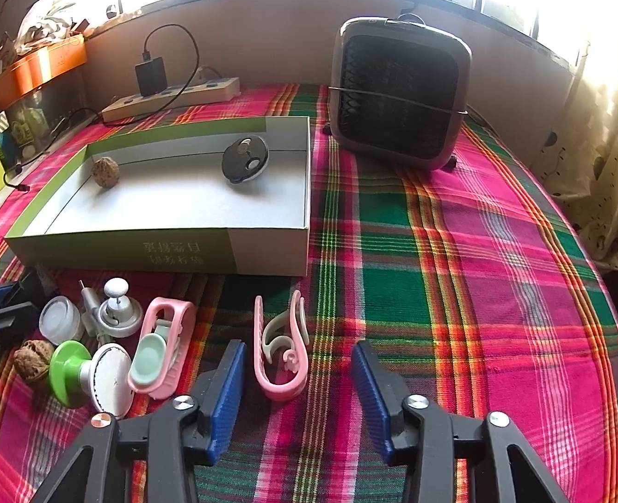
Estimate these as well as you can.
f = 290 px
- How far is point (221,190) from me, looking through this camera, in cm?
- 20.9 cm
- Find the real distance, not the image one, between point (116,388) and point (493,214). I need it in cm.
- 28.5 cm
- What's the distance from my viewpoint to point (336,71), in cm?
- 20.9 cm
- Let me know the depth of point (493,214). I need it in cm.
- 20.9 cm
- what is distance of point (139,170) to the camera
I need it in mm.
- 235 mm
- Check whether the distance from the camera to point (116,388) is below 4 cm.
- no
